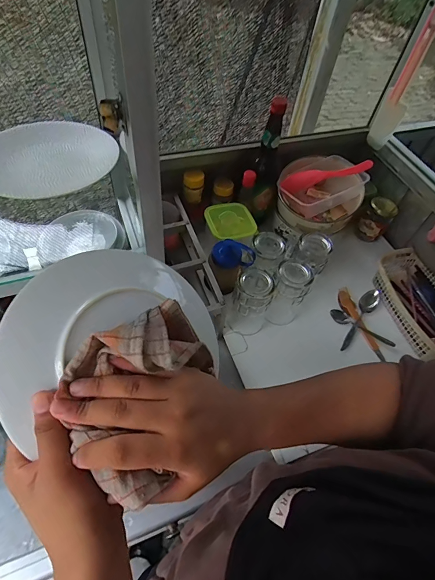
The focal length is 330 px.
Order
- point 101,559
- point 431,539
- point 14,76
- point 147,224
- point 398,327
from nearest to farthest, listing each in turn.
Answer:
point 431,539
point 101,559
point 147,224
point 14,76
point 398,327

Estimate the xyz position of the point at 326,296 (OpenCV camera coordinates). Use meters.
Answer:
(0.239, 0.013, 0.729)

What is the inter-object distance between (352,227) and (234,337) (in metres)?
0.43

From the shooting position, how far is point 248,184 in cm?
69.6

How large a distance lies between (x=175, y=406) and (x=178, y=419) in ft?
0.03

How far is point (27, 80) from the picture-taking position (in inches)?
21.69

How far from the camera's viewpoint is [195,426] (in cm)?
25.3

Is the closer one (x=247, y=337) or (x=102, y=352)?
(x=102, y=352)

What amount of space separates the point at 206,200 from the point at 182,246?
11.5 centimetres

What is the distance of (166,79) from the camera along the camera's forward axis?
65.8 centimetres

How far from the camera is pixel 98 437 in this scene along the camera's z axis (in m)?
0.24

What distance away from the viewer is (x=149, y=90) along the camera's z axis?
0.806 ft

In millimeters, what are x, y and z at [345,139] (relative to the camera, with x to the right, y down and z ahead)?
(321, -376, 834)

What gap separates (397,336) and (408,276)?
16.0 centimetres

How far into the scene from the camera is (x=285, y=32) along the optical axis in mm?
681

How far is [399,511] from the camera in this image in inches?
8.07

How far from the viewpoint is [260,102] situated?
78.8 cm

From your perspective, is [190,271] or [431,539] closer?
[431,539]

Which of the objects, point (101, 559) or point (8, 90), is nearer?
point (101, 559)

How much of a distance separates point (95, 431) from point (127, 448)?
31mm

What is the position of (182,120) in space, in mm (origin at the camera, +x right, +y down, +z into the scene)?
(-76, -365, 719)

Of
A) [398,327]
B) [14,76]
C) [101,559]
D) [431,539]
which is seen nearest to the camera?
[431,539]

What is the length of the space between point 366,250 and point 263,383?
45.0 cm
